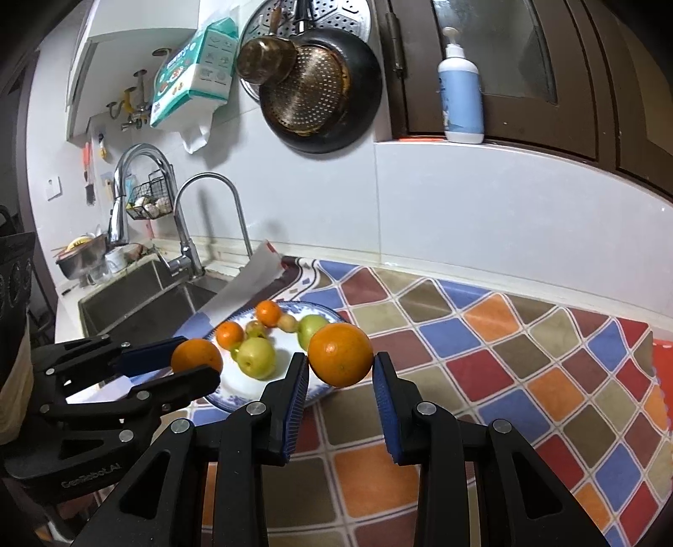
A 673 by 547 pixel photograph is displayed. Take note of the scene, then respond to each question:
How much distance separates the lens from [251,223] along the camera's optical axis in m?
0.56

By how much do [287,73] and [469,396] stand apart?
0.50 meters

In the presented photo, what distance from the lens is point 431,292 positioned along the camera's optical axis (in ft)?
1.24

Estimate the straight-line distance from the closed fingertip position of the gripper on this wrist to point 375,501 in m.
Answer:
0.14

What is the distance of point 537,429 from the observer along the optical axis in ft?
0.59

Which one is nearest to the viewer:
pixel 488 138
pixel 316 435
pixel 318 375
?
pixel 318 375

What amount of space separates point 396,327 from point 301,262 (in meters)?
0.23

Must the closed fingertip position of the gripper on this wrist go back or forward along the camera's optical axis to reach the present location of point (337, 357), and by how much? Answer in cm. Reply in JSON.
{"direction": "back", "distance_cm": 2.0}

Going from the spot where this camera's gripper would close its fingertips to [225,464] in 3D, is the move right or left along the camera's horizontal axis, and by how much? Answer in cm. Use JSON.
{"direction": "left", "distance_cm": 3.2}

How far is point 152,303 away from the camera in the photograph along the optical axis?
53.8 centimetres

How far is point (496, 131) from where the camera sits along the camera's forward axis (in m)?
0.29

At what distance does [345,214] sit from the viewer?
43.3cm

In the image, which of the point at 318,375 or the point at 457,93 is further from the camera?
the point at 457,93

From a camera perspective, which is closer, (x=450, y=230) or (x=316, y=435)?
(x=316, y=435)

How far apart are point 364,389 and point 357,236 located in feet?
0.87

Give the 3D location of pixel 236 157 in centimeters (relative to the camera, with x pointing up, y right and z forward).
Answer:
(29.0, -22.9, 48.6)

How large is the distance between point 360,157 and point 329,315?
0.815 ft

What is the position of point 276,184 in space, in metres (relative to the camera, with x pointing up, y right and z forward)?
(0.206, -0.126, 0.472)

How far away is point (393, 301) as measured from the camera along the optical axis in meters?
0.41

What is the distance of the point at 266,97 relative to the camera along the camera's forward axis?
1.099 ft

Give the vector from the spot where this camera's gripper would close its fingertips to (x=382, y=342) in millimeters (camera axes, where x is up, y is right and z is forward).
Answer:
(-33, 55, 207)

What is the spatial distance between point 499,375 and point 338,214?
354mm

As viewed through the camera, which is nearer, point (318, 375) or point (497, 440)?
point (497, 440)

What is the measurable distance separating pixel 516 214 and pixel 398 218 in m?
0.18

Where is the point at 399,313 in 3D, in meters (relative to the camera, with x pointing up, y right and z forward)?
(-0.037, 0.090, 0.385)

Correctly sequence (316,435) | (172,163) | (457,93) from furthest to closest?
(172,163)
(457,93)
(316,435)

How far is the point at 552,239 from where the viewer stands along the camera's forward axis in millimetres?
272
